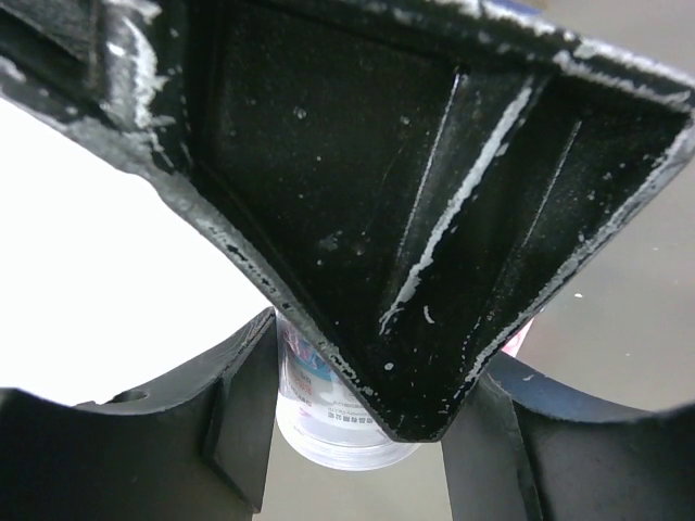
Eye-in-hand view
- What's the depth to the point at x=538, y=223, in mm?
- Approximately 66 mm.
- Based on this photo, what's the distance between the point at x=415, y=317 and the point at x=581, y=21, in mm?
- Roughly 588 mm in a straight line.
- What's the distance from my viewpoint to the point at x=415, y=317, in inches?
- The point at x=415, y=317 sits about 2.9 in away.
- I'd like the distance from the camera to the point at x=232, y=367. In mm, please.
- 92 mm.
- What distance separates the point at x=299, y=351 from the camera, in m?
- Its depth is about 0.126 m.
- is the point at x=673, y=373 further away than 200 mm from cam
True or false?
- true
